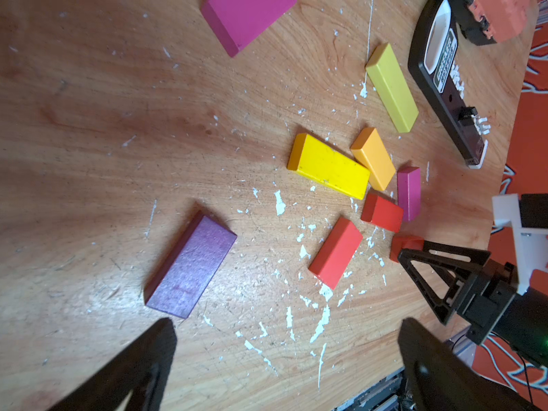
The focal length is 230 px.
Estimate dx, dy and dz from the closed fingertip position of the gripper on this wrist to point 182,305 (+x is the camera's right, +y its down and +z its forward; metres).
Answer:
(-0.062, 0.011, 0.053)

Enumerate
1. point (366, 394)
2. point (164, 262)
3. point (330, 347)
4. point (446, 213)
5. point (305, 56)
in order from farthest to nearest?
point (446, 213) → point (366, 394) → point (330, 347) → point (305, 56) → point (164, 262)

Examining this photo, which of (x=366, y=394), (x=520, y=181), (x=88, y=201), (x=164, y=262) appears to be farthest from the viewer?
(x=520, y=181)

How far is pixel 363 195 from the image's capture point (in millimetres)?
227

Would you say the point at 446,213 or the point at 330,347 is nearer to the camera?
the point at 330,347

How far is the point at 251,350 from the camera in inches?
7.94

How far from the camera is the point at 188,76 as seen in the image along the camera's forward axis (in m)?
0.14

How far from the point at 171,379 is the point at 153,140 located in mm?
153

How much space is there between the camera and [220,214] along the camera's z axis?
0.17 metres

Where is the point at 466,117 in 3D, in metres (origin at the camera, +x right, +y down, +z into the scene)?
(0.279, -0.119, 0.315)

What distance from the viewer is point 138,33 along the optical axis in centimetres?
12.6

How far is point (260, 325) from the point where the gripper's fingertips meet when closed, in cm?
11.9

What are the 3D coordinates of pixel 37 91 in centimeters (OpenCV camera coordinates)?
(-11.0, -5.0, 11.1)

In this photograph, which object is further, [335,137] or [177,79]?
[335,137]

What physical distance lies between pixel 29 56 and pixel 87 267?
98 millimetres

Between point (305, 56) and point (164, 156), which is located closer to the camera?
point (164, 156)

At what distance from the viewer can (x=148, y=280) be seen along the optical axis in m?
0.15

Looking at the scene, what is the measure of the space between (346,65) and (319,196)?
11.6 cm

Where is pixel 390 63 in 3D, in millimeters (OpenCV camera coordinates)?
(116, -132, 219)

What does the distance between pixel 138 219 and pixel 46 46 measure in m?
0.09

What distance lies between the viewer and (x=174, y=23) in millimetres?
133

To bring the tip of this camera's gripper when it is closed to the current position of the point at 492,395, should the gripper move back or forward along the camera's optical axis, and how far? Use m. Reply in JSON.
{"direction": "back", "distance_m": 0.040}

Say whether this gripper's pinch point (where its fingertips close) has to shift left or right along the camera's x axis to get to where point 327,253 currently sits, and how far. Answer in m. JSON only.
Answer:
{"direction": "right", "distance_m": 0.047}

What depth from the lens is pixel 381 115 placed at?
24.5cm

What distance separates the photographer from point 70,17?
112mm

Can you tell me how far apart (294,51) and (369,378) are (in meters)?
0.38

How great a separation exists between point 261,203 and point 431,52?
26.3 cm
